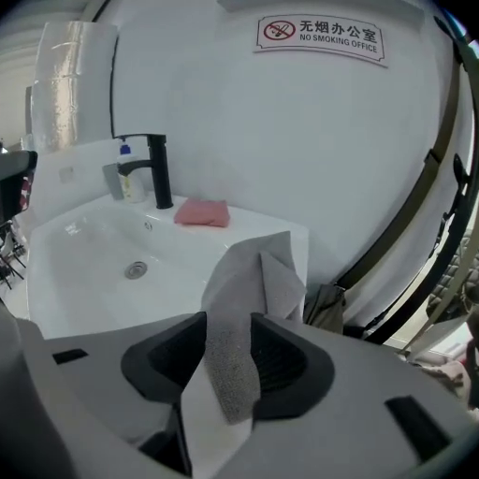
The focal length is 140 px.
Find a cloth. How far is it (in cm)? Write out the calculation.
Pixel: (195, 211)
Endpoints: (177, 210), (229, 214)
Size in the image = sqrt((229 - 177)**2 + (214 - 210)**2) = 52 px
Real size ~ 11.2 cm
Depth = focal length * real size / size in the image = 140 * 11.2 / 52 = 30.2 cm
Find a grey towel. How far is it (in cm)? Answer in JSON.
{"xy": [254, 278], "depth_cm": 16.6}
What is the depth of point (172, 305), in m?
0.26
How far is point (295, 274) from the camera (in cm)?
15.9
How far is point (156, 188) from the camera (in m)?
0.32
